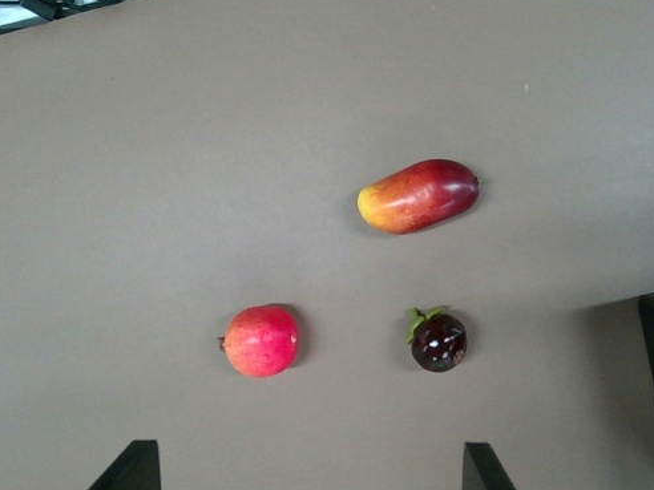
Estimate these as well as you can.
Prompt: Someone wants to drag the smoother pinkish-red round fruit at (x=261, y=340) to the elongated red-yellow fruit at (x=428, y=191). Do they drag it right or left in the picture?
Response: Right.

Prompt: In the image, to move the elongated red-yellow fruit at (x=428, y=191) to the smoother pinkish-red round fruit at (x=261, y=340), is the direction down or up?
Response: Down.

Prompt: Is the gripper opening of 40 mm too narrow to fit around the elongated red-yellow fruit at (x=428, y=191)? Write 1 for yes and 0 for no.
Response: 1

